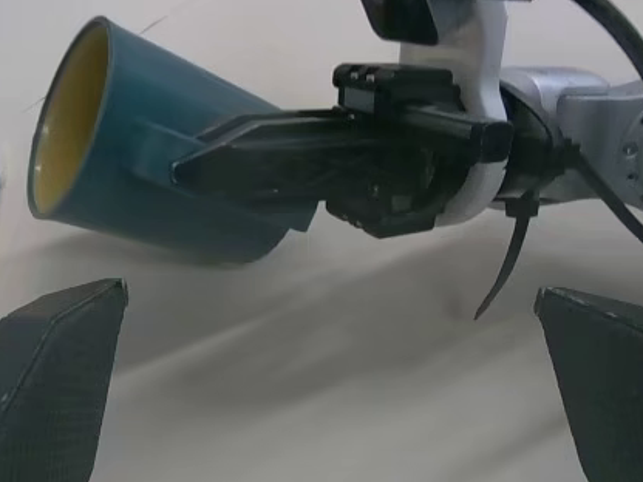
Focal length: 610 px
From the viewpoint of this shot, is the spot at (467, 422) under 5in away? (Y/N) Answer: N.
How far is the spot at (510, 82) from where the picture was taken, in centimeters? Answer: Maybe 22.9cm.
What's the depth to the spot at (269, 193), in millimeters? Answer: 211mm from the camera.
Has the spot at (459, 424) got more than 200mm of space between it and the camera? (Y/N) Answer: Y.
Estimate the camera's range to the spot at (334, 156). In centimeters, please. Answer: It's roughly 21.0cm from the lens.
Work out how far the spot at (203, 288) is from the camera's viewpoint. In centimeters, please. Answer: The camera is 29.0cm from the spot at (203, 288).
